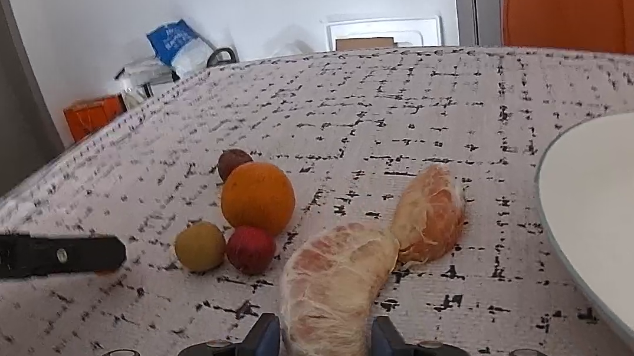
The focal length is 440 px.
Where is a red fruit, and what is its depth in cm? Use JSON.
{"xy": [250, 249], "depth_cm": 20.9}
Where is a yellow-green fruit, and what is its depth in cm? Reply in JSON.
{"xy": [200, 243], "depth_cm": 21.5}
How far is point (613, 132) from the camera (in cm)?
20.5
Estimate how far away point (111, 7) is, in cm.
194.3
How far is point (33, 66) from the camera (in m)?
2.196
